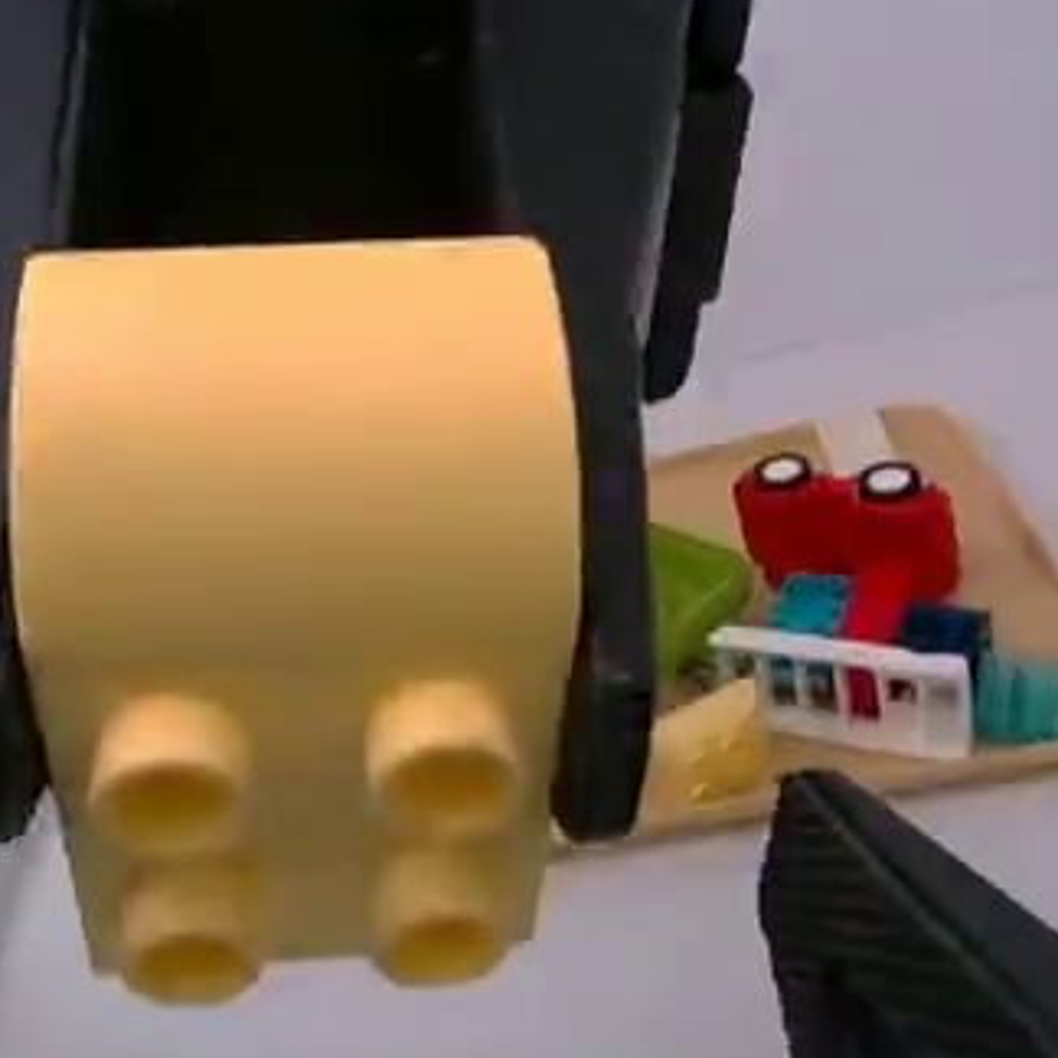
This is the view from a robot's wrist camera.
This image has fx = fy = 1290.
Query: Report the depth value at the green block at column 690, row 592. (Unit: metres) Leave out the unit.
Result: 0.558
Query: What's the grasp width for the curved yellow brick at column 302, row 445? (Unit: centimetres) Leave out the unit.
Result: 3.2
